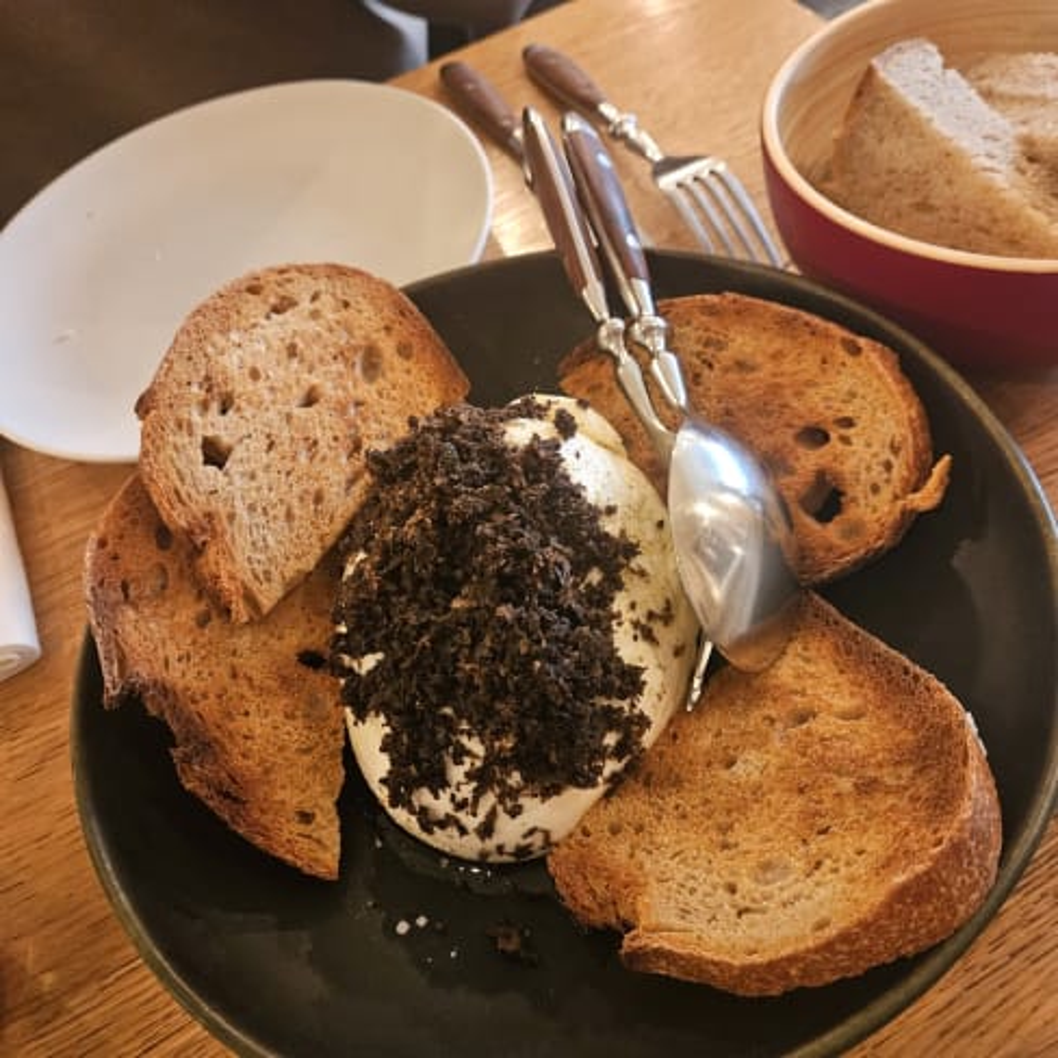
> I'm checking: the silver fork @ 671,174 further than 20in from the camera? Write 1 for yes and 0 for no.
1
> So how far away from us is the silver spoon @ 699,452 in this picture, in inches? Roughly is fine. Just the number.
20
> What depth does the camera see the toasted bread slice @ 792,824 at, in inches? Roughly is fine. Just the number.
18
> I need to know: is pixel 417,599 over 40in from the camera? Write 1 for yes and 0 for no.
0
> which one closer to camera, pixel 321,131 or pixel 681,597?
pixel 681,597
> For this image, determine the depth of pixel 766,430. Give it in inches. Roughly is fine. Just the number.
21
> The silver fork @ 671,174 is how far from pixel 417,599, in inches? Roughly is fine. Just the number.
10
